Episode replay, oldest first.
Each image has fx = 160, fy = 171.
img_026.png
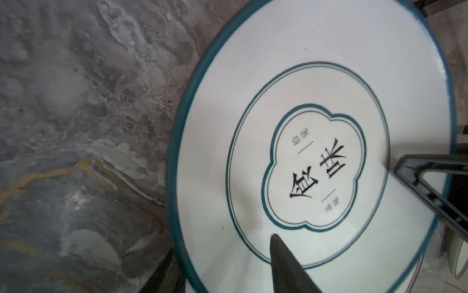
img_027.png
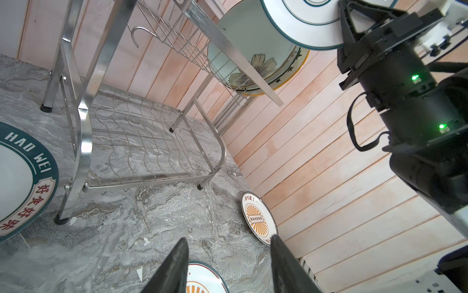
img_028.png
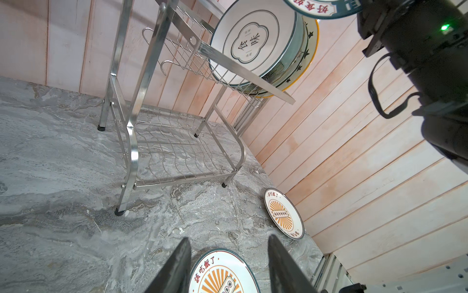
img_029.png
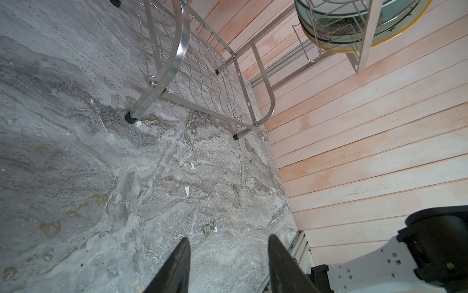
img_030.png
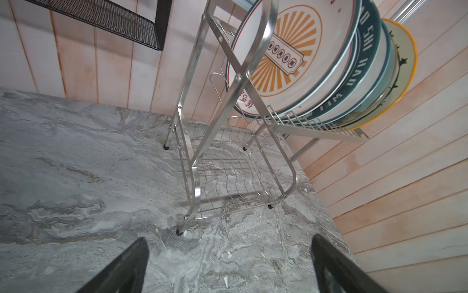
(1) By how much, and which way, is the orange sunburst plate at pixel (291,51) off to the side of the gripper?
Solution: right: 9.1cm
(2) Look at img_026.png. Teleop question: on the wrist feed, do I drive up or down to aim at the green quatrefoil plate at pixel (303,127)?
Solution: up
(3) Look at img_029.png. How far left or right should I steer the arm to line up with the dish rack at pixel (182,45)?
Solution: left: 5.2cm
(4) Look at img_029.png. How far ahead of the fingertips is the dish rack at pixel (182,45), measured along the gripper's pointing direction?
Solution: about 14.8cm
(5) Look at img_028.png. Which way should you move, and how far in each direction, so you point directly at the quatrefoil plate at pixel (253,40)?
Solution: right: 4.9cm, up: 12.4cm
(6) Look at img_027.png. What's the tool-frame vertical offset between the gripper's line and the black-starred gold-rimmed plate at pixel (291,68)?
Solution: up: 7.5cm
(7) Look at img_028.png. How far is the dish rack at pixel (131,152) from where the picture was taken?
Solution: about 25.9cm
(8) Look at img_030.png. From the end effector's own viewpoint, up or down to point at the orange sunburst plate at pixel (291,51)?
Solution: up
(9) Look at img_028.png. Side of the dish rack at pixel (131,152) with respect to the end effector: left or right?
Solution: left
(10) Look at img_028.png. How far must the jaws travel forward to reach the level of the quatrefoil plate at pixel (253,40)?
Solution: about 34.5cm
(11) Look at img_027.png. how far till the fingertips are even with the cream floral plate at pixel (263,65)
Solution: about 27.5cm
